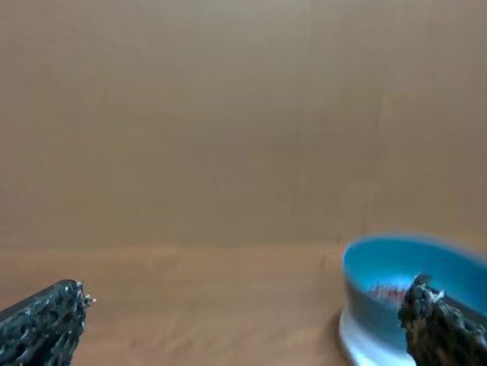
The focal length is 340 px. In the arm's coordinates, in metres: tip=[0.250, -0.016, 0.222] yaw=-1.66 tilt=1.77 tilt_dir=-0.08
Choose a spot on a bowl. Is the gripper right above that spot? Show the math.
Bowl: at (454, 272)
Where the gripper would land: below the image
Gap right in the image: about 0.255 m
Gap up in the image: about 0.283 m
Image right, in the arm's axes = (cos(yaw), sin(yaw)) = (cos(-1.66), sin(-1.66)) = (-0.089, -0.996)
Image up, in the arm's axes = (-sin(yaw), cos(yaw)) = (0.996, -0.089)
Move = gap right * image right + gap up * image up = 0.255 * (-0.089, -0.996) + 0.283 * (0.996, -0.089) = (0.259, -0.279) m
New position = tip + move = (0.250, -0.016) + (0.259, -0.279) = (0.509, -0.295) m
Distance to move = sqrt(0.259^2 + (-0.279)^2) = 0.381 m
Lined up (within 0.02 m)? 0.381 >= 0.02, so no
